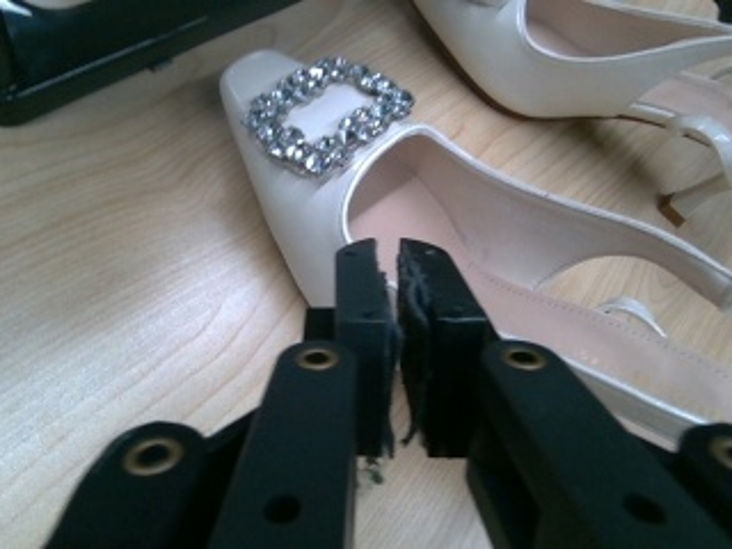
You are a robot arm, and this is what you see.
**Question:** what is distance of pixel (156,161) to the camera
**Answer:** Depth: 18.4 cm.

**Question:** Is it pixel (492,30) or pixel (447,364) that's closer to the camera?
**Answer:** It looks like pixel (447,364) is nearer.

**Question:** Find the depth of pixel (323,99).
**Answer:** 17.5 cm, roughly.

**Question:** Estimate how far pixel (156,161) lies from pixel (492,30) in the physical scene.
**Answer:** I'd say 16.6 cm.

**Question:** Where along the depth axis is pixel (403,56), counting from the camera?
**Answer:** 26.0 cm, roughly.

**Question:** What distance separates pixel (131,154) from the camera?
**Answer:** Somewhere near 18.1 cm.

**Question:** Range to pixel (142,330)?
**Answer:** I'd estimate 15.9 cm.

